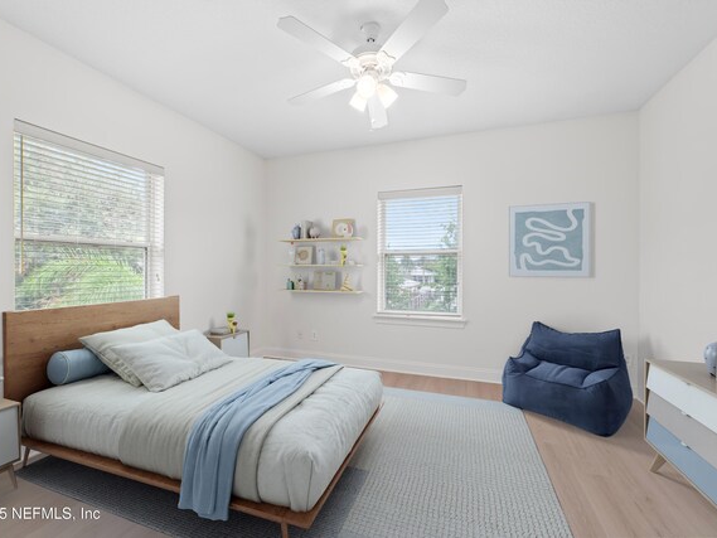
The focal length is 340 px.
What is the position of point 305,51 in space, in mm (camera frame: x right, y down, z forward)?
(-358, -1491, 2308)

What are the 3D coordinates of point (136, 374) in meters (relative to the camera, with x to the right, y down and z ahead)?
(-1.40, 0.67, 2.15)

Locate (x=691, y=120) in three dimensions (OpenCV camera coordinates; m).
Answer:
(2.42, -1.08, 2.39)

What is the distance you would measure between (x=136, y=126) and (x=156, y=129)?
192 millimetres

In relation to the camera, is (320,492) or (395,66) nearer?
(320,492)

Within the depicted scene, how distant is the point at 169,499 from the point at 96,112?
2736mm

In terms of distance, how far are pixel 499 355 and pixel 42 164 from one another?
4211mm

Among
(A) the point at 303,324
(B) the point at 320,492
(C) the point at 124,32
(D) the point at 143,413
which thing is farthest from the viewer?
(A) the point at 303,324

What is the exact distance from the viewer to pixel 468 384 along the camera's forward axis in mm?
3551

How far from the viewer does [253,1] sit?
190cm

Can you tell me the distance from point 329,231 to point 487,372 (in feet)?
8.11

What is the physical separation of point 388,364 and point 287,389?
2.22 meters

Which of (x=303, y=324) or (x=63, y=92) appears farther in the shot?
(x=303, y=324)

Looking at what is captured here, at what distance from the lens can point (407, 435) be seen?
2.48 meters

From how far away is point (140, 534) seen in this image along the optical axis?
1587 mm

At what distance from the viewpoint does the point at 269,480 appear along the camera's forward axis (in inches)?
56.7

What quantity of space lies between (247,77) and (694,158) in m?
3.37

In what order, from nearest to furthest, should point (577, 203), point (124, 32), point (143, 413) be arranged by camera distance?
point (143, 413) < point (124, 32) < point (577, 203)

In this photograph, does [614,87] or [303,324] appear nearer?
[614,87]

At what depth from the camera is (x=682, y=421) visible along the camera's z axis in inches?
67.6

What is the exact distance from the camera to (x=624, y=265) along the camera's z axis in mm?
3204

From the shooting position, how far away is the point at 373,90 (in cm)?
213

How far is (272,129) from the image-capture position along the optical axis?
363 cm
